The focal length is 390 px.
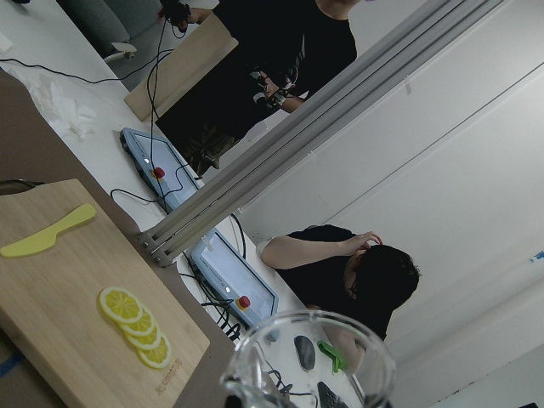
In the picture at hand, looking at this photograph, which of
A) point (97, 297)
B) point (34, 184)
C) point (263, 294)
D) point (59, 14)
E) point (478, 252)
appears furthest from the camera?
point (478, 252)

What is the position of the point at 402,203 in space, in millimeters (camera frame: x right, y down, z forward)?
(821, 6, 2494)

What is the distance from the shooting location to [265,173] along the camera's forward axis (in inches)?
23.67

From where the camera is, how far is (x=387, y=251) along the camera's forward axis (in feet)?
4.222

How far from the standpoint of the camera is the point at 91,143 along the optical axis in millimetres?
937

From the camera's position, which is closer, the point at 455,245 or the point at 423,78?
the point at 423,78

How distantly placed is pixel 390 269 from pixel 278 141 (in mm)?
839

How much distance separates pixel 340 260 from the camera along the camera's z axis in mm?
1417

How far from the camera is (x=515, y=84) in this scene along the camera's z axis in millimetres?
2259

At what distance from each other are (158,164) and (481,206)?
2106 millimetres

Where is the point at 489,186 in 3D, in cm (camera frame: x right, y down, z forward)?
(132.4, -9.8, 240.6)

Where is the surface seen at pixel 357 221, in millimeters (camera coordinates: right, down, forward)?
(549, 122, 2556)

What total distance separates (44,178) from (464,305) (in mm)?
2321

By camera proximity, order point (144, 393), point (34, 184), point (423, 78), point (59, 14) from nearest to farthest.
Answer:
point (144, 393), point (34, 184), point (59, 14), point (423, 78)

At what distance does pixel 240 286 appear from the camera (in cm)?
103.2

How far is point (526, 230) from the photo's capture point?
2430mm

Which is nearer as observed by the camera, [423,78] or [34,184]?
[34,184]

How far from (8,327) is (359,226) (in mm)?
2332

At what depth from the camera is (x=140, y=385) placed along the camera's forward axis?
0.456 meters

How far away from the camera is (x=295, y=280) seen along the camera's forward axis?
1450mm

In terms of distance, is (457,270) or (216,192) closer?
(216,192)

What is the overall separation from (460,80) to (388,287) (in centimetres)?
158.5

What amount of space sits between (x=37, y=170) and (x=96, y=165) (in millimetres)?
337
